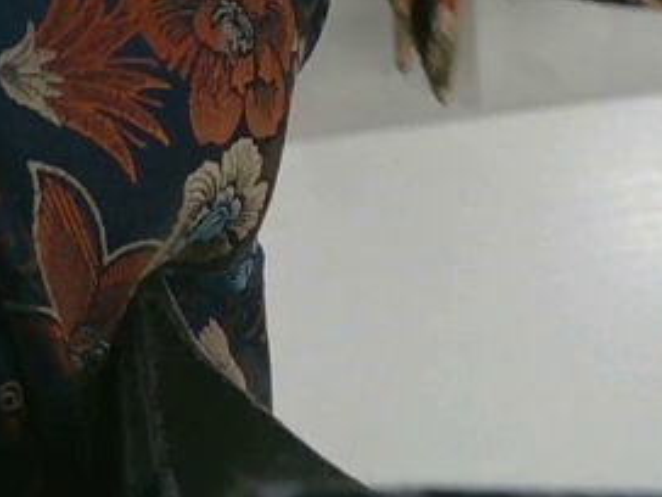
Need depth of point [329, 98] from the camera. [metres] From the lens, point [329, 98] is about 0.332 metres away.
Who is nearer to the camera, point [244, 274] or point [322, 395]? Measured from the camera, the closer of point [244, 274] and point [322, 395] is point [244, 274].
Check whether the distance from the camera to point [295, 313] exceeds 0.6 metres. No.
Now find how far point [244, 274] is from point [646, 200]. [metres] The distance from point [646, 200] to point [244, 274] is 0.267 metres.
